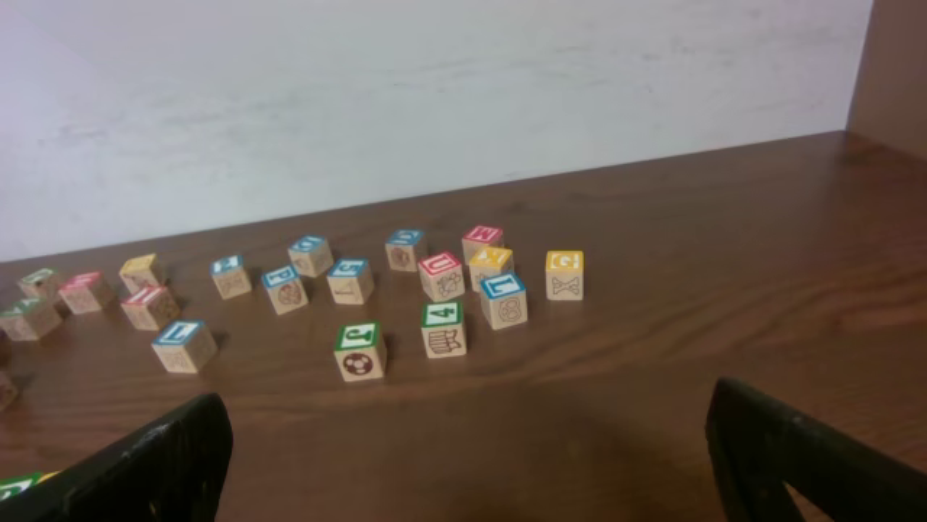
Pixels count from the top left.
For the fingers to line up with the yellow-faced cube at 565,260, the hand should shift 87 mm to the right.
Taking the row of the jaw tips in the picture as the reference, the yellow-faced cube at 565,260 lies above it.
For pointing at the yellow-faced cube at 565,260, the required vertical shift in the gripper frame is down.
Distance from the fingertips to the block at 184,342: 343 mm.
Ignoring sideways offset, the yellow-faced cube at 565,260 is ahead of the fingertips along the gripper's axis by 285 mm.
